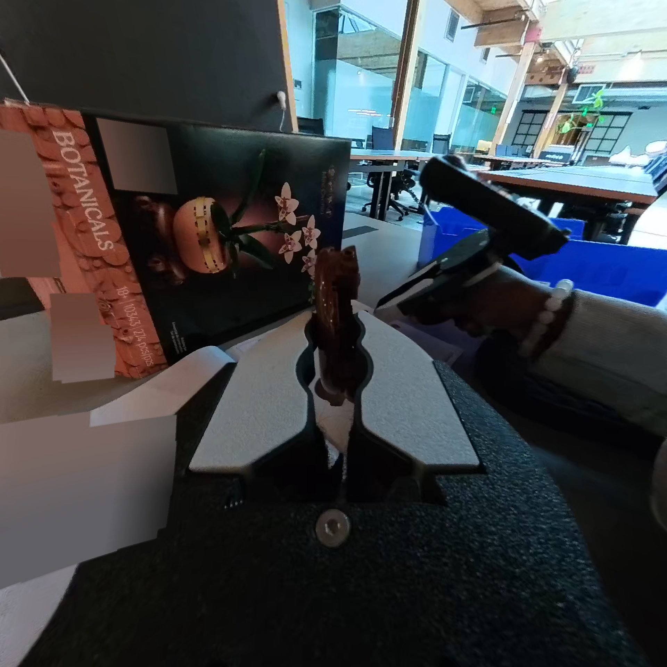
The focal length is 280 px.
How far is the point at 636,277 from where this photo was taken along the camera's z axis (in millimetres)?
345

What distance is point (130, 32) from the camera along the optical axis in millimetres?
243

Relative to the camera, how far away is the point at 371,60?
14.362ft

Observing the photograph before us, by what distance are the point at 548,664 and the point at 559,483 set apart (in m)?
0.220

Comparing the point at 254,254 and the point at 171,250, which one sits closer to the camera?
the point at 171,250

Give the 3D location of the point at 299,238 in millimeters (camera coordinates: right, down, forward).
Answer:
(-38, -105, 309)

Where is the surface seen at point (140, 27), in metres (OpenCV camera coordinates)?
(-0.170, -0.269, 0.247)

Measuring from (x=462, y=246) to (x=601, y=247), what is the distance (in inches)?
8.02

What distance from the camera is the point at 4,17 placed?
197 mm

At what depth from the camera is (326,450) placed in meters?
0.202

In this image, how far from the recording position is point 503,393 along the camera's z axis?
25.7 centimetres

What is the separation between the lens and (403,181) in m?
3.400

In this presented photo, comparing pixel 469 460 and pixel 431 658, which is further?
pixel 469 460

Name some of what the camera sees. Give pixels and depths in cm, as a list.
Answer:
- blue bin (595, 267): 35.0 cm

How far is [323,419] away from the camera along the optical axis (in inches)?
8.95

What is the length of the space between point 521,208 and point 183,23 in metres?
0.356

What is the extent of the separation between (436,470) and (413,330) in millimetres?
299

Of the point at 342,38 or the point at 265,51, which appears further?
the point at 342,38
